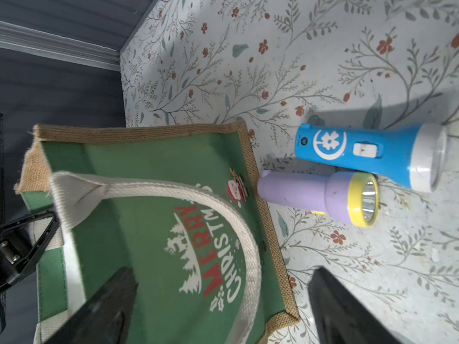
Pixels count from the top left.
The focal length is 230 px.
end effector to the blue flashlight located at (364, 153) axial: 10.6 cm
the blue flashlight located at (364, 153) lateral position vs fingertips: Right: 11.4 cm
